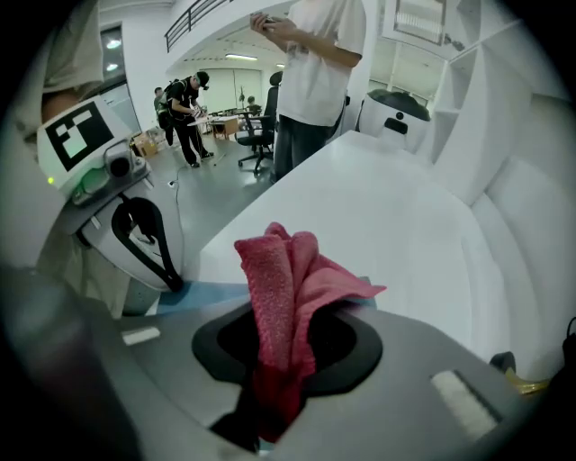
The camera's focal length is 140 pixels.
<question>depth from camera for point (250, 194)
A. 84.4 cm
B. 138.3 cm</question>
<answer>B. 138.3 cm</answer>
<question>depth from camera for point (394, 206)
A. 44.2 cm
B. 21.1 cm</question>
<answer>B. 21.1 cm</answer>
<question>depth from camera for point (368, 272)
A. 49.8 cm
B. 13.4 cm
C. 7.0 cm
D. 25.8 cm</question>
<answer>B. 13.4 cm</answer>
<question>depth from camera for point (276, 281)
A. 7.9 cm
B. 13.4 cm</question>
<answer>A. 7.9 cm</answer>
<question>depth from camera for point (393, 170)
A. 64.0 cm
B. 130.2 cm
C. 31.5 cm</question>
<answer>C. 31.5 cm</answer>
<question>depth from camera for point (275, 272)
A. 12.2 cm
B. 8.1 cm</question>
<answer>B. 8.1 cm</answer>
